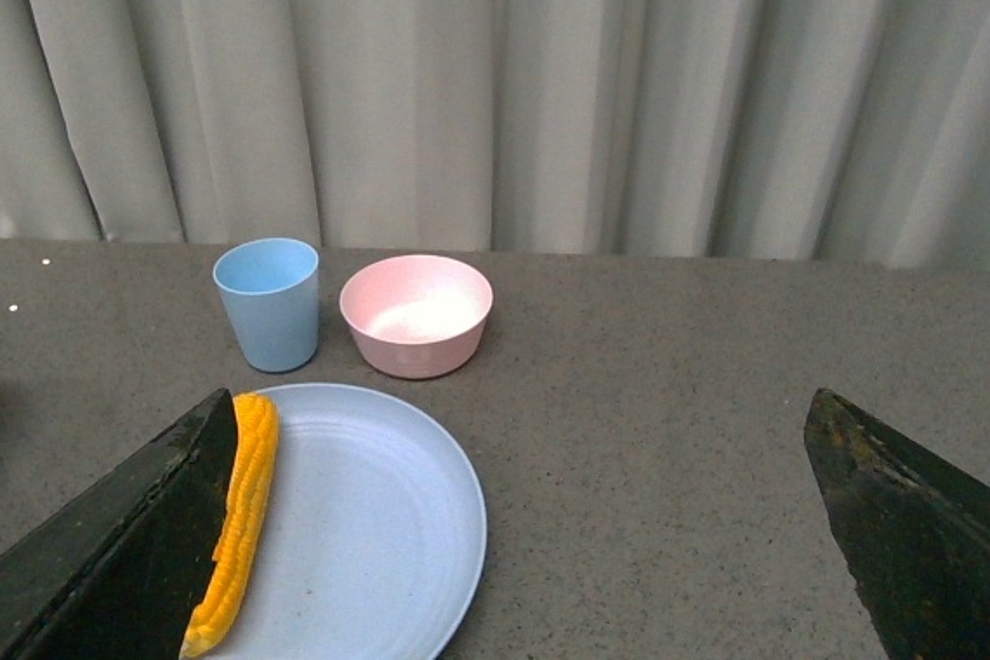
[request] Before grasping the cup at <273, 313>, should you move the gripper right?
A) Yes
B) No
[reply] B) No
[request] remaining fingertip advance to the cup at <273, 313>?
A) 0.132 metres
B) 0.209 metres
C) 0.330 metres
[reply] C) 0.330 metres
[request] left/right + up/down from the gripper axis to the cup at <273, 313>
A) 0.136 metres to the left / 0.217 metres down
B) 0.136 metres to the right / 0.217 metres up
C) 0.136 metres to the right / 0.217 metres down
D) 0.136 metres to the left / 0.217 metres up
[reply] A) 0.136 metres to the left / 0.217 metres down
